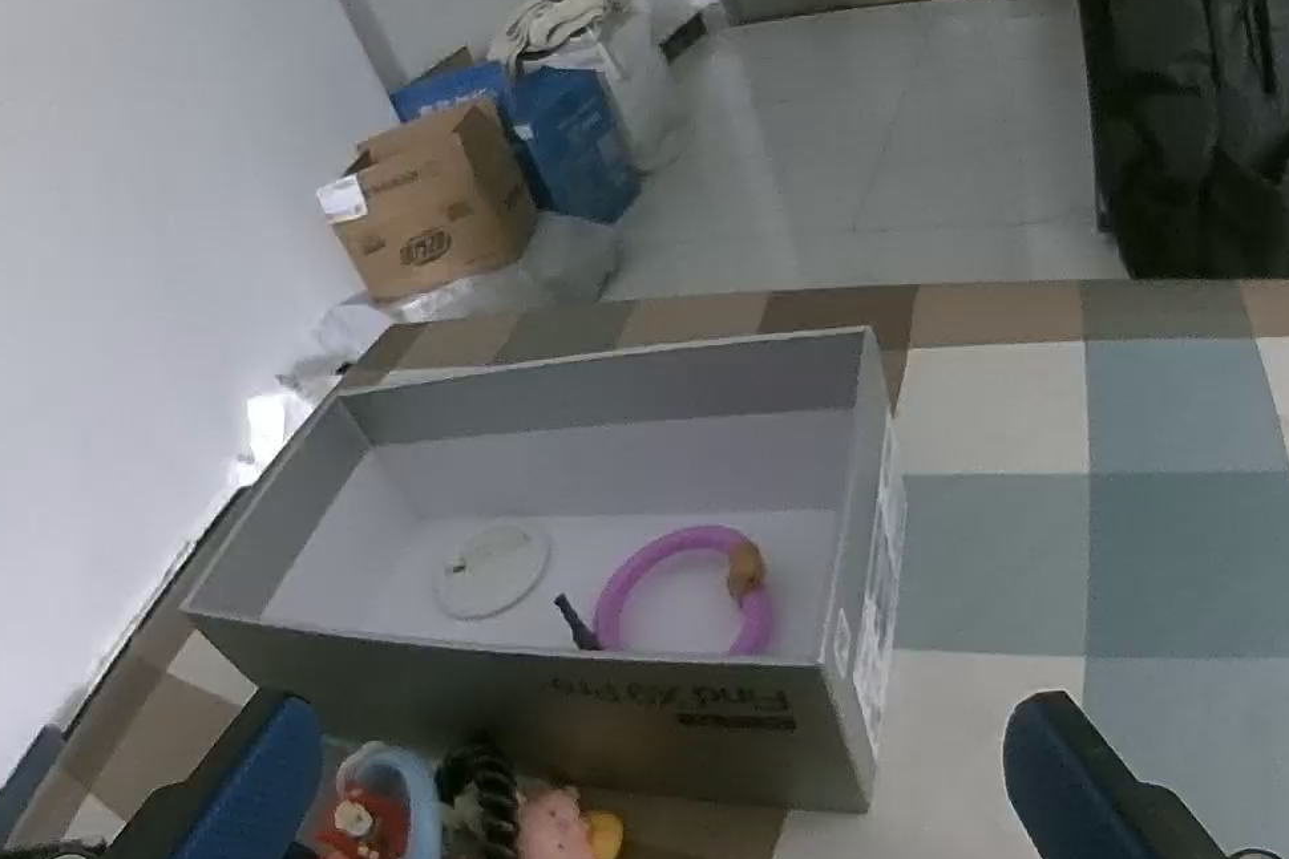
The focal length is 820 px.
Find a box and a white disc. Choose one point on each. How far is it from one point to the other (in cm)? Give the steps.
Box: at (433, 203), depth ≈ 111.1 cm
White disc: at (500, 563), depth ≈ 26.5 cm
Difference across the image ≈ 49.2 cm
Depth difference = 111.1 − 26.5 = 84.6 cm
Total distance = √(difference across the image² + depth difference²) = √(49.2² + 84.6²) = 97.9 cm
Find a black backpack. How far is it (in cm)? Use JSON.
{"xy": [1231, 71], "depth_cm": 29.7}
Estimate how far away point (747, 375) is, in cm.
21.3
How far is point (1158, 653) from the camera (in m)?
0.166
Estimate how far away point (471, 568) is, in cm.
26.8
